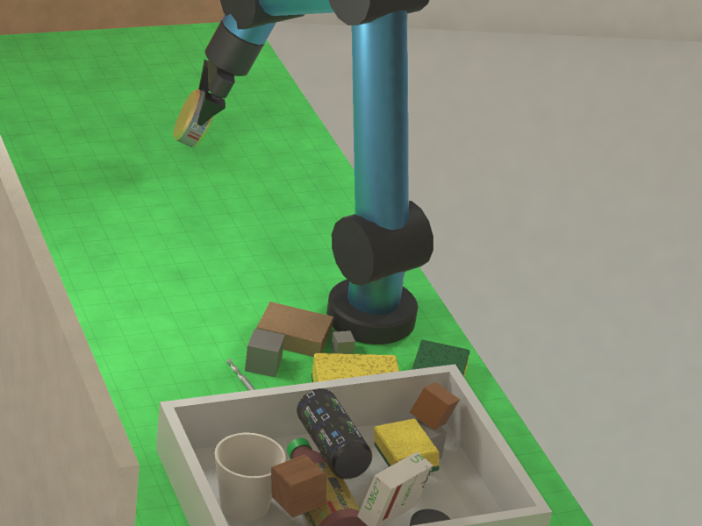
### How far away does the can at <334, 434> sit from the point where this was shot? (Unit: metres)
2.4 meters

### Need depth of the box at <297, 328> from the camera. (Unit: metres)
2.7 meters

### In this photo, does the spot at pixel <436, 261> lie less than 2 meters from the point the shot was taken from?
no

